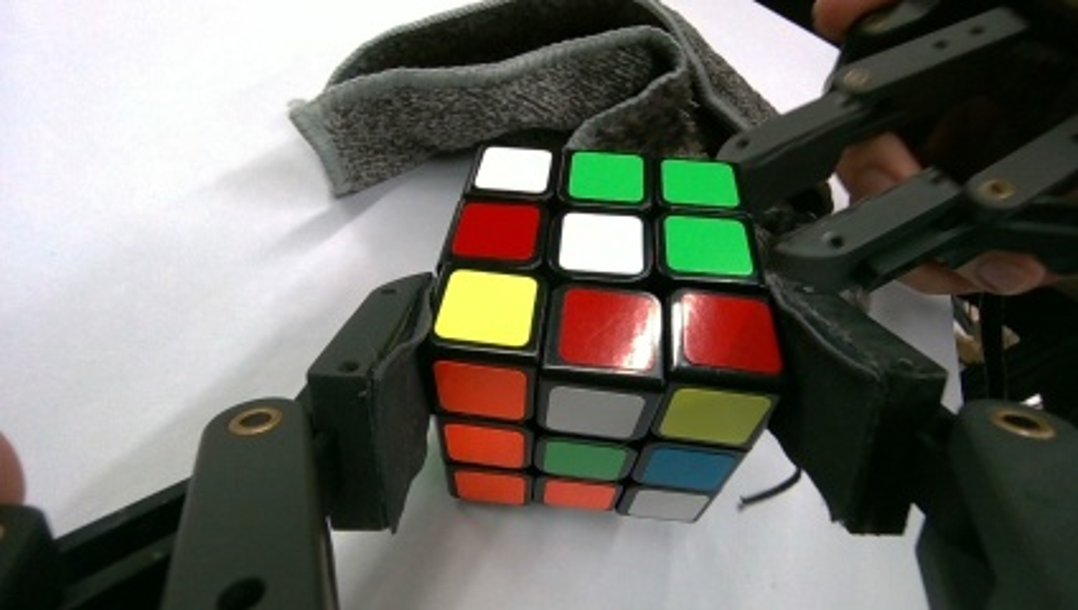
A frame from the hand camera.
- Euclidean distance the white table cover at x=138, y=240 to the speckled grey cloth at x=509, y=77: 10.7 centimetres
- the cube depth estimate: 8.4 centimetres
- front-most of the white table cover, the speckled grey cloth: the white table cover
- the cube_width: 5.2 centimetres
